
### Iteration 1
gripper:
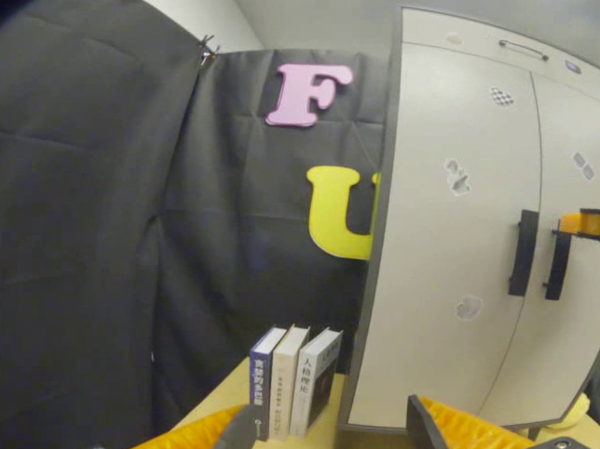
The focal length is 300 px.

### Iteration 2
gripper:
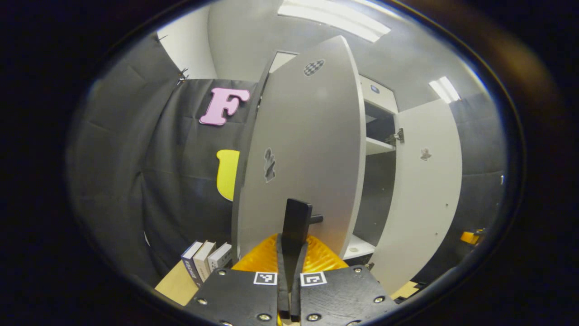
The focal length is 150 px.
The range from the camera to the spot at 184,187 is 0.30 metres.
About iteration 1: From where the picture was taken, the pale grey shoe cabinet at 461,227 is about 0.18 metres away.
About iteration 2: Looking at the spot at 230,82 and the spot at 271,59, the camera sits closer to the spot at 271,59.
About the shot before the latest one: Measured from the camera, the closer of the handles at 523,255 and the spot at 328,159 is the handles at 523,255.
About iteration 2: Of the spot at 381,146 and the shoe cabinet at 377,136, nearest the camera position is the spot at 381,146.
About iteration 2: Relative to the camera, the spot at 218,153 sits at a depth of 0.34 metres.
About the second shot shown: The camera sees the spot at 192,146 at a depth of 0.32 metres.
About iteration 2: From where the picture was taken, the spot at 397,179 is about 0.18 metres away.
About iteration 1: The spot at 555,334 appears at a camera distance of 0.16 metres.
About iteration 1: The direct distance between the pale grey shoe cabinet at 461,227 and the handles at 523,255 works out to 0.05 metres.
